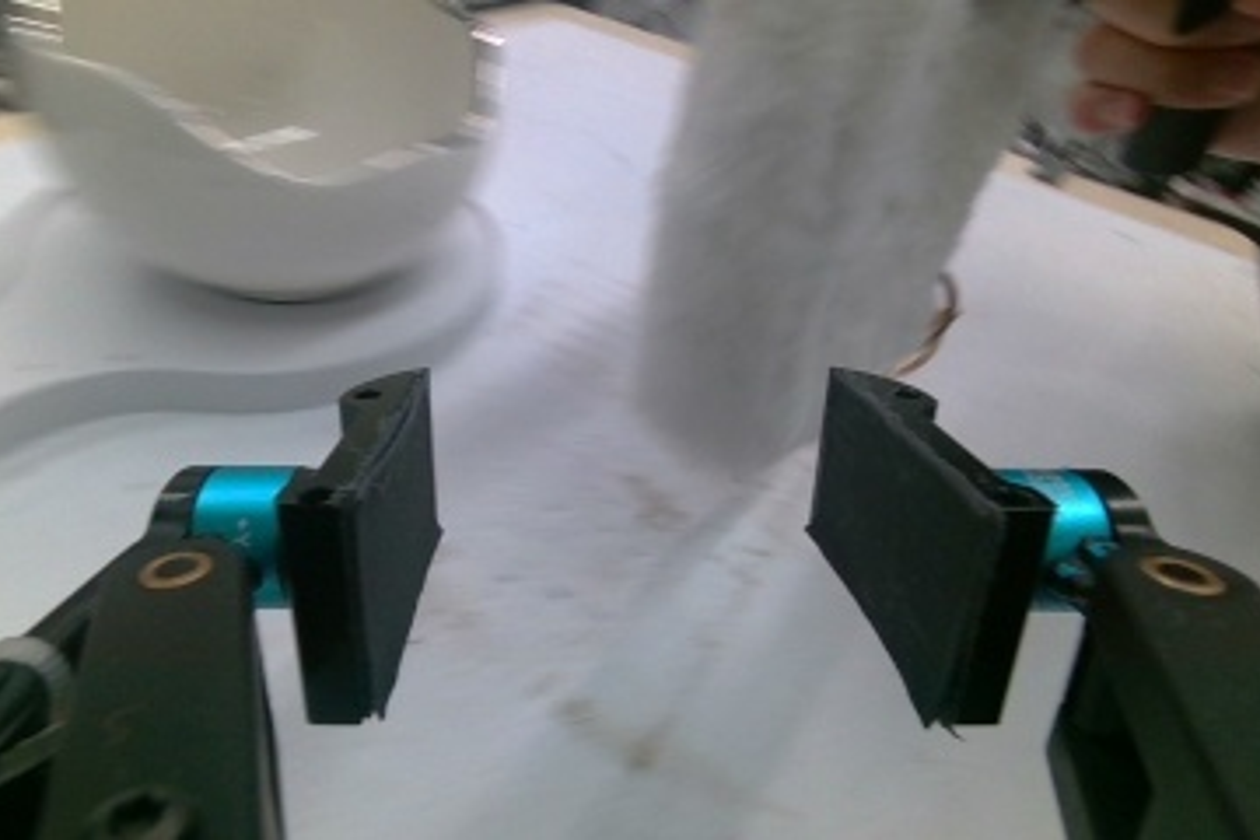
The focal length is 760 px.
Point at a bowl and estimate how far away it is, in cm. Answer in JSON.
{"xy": [267, 127], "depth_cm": 28.4}
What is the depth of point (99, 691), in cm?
5.8
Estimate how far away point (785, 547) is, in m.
0.22
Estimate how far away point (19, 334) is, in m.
0.22
